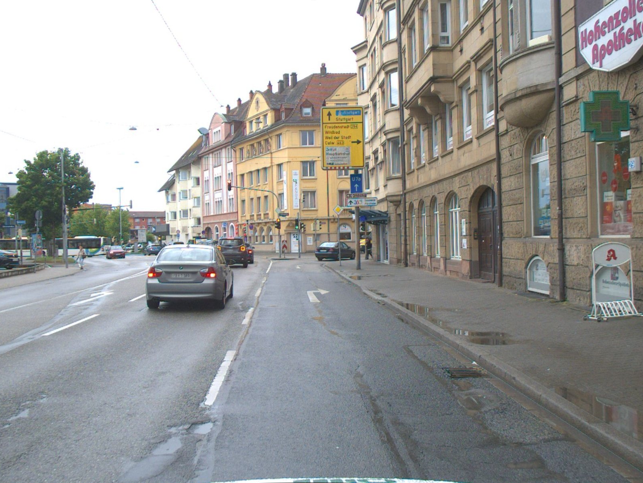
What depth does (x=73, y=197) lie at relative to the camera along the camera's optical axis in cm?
6522

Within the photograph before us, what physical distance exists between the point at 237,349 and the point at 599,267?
242 inches

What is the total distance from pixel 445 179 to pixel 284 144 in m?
50.1

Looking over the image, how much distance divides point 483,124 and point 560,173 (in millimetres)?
6271

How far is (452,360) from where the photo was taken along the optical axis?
847 cm

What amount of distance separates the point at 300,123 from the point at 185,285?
195 ft

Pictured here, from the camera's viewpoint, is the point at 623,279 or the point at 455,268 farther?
the point at 455,268

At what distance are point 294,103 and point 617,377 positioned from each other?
7069 centimetres

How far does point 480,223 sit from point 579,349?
12.6 m

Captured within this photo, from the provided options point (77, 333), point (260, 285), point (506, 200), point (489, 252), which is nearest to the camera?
point (77, 333)

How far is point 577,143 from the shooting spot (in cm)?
1323

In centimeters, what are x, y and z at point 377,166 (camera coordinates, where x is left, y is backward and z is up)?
(-361, -4179, 462)

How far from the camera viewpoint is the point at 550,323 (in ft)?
35.6

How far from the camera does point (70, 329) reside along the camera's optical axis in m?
11.1

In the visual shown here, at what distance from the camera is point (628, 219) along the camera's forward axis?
11.9 m

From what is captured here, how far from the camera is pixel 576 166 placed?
43.6 ft

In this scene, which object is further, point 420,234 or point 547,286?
point 420,234

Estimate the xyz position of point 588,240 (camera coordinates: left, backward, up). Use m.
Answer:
(-5.27, -12.90, 0.03)

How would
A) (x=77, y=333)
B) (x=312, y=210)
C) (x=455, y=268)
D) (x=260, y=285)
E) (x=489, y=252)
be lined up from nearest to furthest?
(x=77, y=333) < (x=489, y=252) < (x=260, y=285) < (x=455, y=268) < (x=312, y=210)

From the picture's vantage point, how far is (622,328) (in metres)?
9.75

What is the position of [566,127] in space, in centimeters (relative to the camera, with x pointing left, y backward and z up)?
(-514, -1374, 228)

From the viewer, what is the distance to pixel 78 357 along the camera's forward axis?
851cm

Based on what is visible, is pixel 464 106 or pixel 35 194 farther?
pixel 35 194
